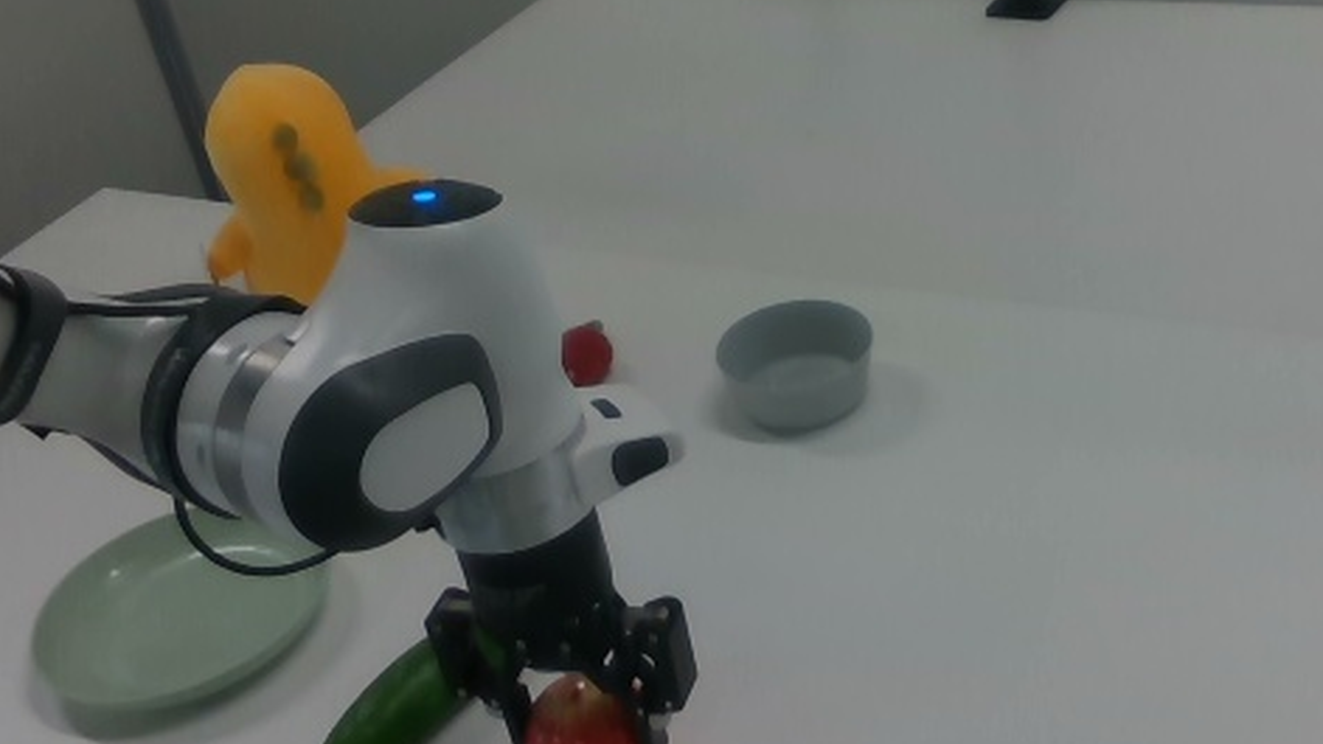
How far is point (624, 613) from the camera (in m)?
0.894
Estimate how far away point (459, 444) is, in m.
0.753
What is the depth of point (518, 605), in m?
0.859
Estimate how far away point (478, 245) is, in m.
0.762
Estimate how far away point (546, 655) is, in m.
0.911
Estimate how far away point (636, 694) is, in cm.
90.9
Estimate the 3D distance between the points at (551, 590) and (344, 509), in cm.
16.1
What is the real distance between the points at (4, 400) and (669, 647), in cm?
34.6
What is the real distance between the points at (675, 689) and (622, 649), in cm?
4.4
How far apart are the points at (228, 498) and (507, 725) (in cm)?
26.8
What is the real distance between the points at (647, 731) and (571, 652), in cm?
6.9
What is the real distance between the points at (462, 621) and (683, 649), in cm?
12.3
